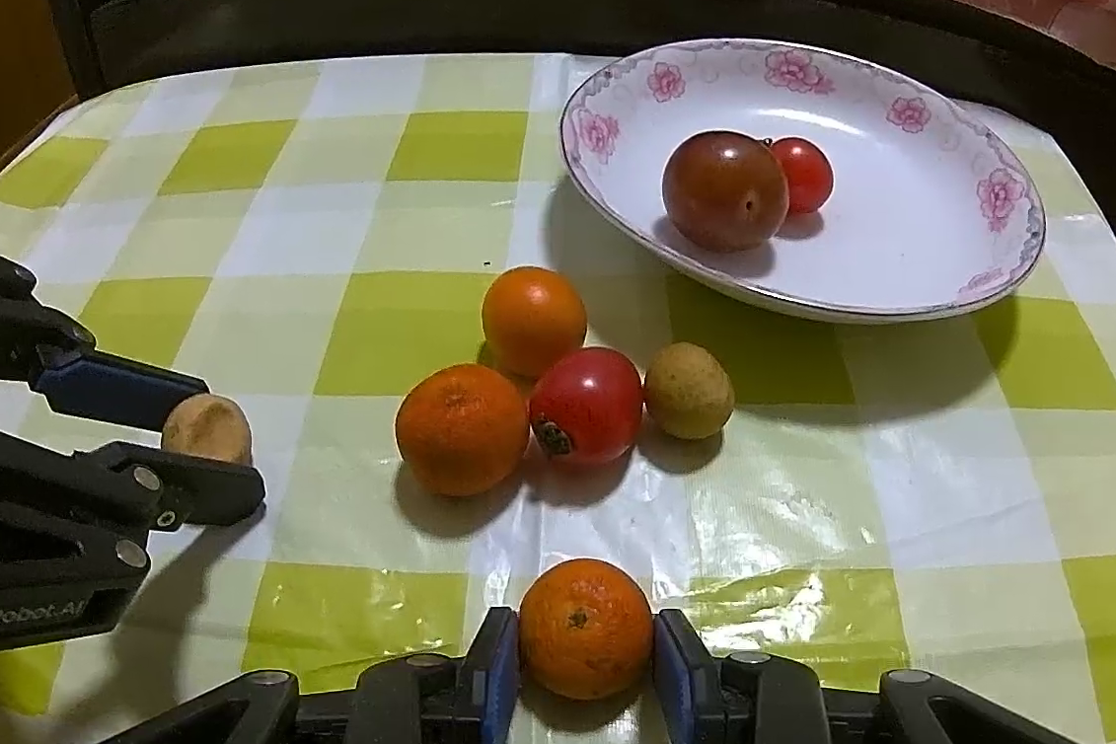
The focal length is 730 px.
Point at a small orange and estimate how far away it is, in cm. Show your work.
Location: (584, 626)
Opposite edges: (585, 558), (585, 702)
Apparent span = 702 - 558 = 144 px
Actual span ≈ 2.9 cm
Depth = focal length * actual span / apparent span = 730 * 2.9 / 144 = 14.7 cm
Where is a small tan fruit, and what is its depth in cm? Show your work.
Location: (690, 389)
Opposite edges: (690, 343), (690, 441)
Apparent span = 441 - 343 = 98 px
Actual span ≈ 2.6 cm
Depth = focal length * actual span / apparent span = 730 * 2.6 / 98 = 19.4 cm
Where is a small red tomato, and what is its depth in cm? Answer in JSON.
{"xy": [803, 175], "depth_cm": 23.8}
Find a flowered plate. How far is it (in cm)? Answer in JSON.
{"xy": [999, 191], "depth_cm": 24.5}
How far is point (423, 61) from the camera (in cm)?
32.9
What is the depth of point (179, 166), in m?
0.29
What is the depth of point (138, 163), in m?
0.29
